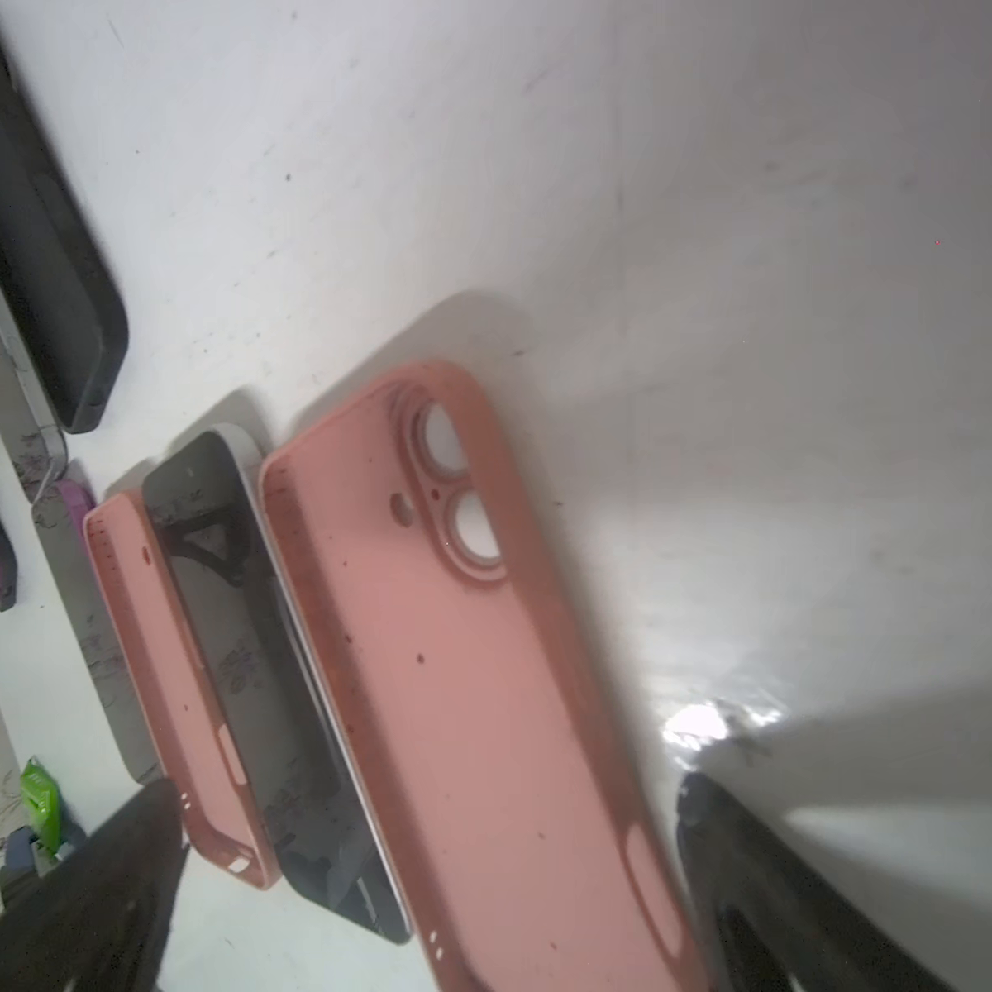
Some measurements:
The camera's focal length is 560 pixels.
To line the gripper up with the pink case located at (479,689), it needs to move 1.2 cm to the right.
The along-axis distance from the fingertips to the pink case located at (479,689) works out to 2.9 cm.
